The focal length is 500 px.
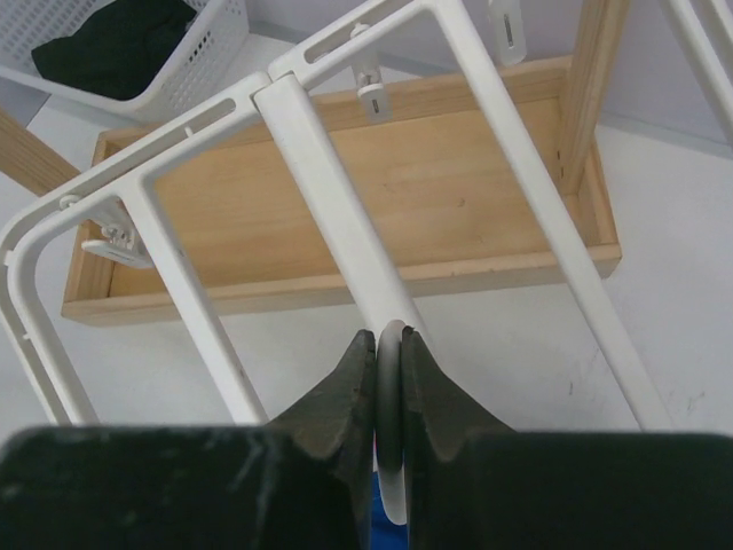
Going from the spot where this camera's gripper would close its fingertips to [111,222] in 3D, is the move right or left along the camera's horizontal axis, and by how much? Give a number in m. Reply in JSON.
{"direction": "left", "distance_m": 0.140}

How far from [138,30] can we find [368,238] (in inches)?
27.81

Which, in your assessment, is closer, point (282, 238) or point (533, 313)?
point (533, 313)

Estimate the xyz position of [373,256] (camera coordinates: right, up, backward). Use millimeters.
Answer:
(2, 7, -176)

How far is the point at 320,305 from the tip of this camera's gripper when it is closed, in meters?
0.388

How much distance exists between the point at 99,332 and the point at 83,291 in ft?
0.174

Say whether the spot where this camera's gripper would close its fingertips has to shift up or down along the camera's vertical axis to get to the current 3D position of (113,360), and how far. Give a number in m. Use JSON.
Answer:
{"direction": "down", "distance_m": 0.076}

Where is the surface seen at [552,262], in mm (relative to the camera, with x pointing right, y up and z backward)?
(171, 11, -446)

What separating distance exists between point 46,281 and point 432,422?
0.682 m

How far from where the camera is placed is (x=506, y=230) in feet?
1.697

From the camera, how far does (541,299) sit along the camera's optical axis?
49.0 centimetres

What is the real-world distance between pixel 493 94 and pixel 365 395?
17.4cm

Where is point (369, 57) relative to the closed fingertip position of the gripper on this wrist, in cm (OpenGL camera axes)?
(-0.4, 12.5, -9.0)

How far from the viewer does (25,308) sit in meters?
0.265

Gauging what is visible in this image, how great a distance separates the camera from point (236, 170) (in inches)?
24.23

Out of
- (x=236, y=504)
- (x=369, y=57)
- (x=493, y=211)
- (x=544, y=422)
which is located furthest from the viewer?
(x=493, y=211)

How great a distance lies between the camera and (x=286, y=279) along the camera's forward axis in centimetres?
50.1

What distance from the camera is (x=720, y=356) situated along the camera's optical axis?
0.442 m

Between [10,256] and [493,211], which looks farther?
[493,211]

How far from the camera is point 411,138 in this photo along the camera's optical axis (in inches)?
22.84

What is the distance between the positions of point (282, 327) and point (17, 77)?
0.490 m

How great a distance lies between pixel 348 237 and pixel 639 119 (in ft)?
1.665

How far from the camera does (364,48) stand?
233 millimetres

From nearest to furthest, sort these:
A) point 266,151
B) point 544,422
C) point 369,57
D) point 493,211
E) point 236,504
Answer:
point 236,504 < point 369,57 < point 544,422 < point 493,211 < point 266,151

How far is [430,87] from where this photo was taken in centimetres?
54.9

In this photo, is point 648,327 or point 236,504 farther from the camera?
point 648,327

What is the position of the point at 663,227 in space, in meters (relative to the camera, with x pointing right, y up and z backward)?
(0.309, 0.050, -0.496)
